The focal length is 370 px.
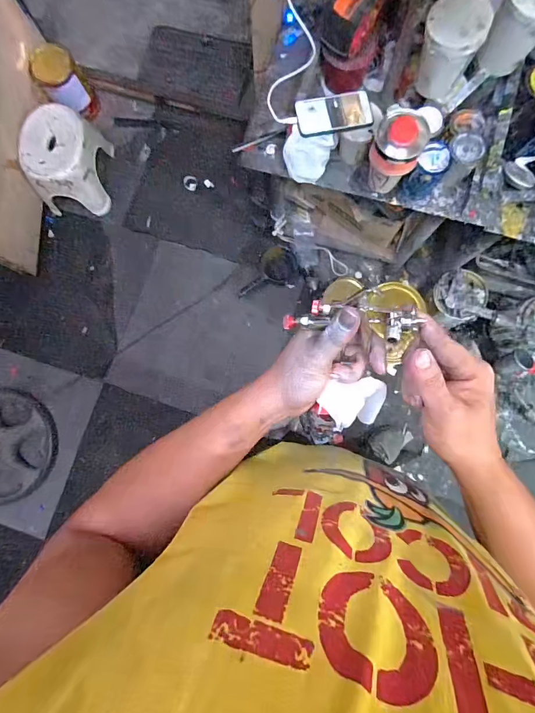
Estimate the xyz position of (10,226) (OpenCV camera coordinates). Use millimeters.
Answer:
(-982, -497, 1413)

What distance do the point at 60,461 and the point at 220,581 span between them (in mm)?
1404

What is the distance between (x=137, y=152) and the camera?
152.8cm

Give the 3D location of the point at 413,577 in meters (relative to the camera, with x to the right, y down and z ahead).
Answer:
(0.098, 0.149, 0.249)

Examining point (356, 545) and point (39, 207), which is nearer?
point (356, 545)

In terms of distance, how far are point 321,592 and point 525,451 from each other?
4.734ft

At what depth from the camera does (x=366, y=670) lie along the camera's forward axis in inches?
7.07

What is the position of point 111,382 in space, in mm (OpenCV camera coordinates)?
(-620, 103, 1466)

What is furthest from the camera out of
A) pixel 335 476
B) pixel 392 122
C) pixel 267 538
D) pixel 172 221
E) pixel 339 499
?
pixel 172 221

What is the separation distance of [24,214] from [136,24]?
1086mm

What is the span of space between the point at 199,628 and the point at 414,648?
0.12 m

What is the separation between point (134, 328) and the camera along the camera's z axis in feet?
4.80

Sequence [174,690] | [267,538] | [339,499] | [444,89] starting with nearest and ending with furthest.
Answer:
[174,690] → [267,538] → [339,499] → [444,89]

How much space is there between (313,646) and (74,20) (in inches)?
92.36

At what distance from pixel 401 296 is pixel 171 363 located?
3.098 ft

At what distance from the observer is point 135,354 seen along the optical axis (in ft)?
4.84

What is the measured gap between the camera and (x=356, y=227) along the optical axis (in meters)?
1.25

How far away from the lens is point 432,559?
26.9cm

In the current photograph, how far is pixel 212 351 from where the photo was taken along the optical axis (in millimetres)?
1522

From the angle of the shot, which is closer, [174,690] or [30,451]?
[174,690]

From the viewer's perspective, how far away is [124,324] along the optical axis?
4.795 ft

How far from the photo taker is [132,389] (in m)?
1.48

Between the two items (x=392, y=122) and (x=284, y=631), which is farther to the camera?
(x=392, y=122)
